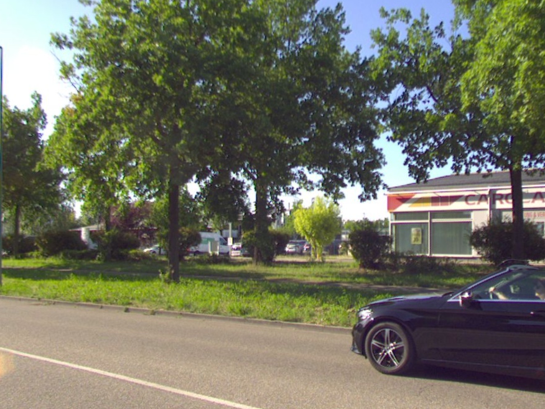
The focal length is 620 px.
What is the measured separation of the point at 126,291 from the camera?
17756 mm

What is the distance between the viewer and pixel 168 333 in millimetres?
11883

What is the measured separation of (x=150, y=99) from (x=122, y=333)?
265 inches

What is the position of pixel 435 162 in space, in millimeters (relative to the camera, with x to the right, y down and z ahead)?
(5421, -1354, 20515)

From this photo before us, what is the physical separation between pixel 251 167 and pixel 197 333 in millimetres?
7225

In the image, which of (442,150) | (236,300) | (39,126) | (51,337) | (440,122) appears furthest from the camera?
(39,126)

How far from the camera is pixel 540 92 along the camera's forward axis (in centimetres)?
1341

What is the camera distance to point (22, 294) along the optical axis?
20.1 m

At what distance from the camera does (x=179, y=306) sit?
48.6ft

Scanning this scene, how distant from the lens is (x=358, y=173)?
25.2 meters

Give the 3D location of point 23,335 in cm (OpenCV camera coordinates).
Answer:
(-443, 228, 1121)

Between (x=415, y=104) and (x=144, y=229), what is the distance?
44.1m

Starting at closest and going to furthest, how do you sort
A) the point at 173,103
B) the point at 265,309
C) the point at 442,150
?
the point at 265,309 → the point at 173,103 → the point at 442,150

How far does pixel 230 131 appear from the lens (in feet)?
54.3

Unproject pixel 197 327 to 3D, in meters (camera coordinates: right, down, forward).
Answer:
(-1.55, 2.48, 12.92)

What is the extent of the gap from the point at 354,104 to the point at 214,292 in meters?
12.7

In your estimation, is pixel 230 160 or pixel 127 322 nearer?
pixel 127 322

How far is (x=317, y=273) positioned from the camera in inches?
1011

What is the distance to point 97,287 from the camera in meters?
20.4

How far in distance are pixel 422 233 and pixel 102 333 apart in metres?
26.2

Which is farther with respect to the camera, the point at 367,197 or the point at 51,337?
the point at 367,197

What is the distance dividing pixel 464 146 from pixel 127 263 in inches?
920
